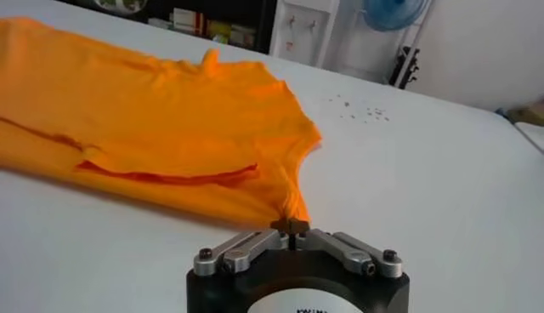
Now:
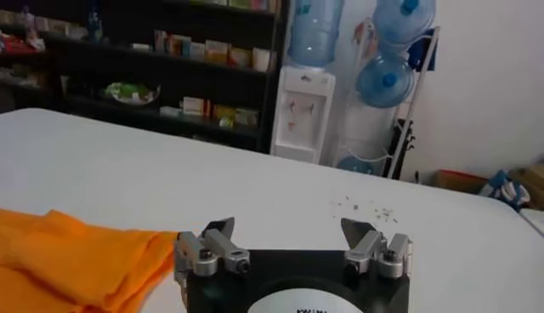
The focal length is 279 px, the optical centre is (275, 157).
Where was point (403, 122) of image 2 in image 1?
[408, 49]
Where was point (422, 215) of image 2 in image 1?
[415, 118]
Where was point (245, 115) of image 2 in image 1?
[241, 33]
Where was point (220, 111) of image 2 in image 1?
[214, 28]
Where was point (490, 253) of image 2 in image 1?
[477, 153]
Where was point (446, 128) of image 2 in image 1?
[453, 61]
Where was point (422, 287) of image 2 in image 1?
[405, 172]
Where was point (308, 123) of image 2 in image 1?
[308, 44]
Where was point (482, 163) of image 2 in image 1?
[482, 101]
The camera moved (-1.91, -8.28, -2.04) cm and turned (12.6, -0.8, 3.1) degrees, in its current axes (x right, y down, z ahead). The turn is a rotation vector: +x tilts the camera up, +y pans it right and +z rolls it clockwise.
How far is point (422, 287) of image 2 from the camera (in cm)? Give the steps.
Same point in image 1: (405, 172)
Lens distortion: small
Corrected for the turn = (405, 172) rotated by (-12.6, 0.8, -3.1) degrees = (417, 228)
Shift in y = 228 - 287 = -59 px
Pixels from centre = 228 - 157 = 71 px
Depth = (focal length * move down - pixels from centre * move ahead) / shift = (279 * (-8.28) - 71 * (-2.04)) / (-59) = (-2310.12 - (-144.84)) / (-59) = -2165.28 / (-59) = 36.7 cm
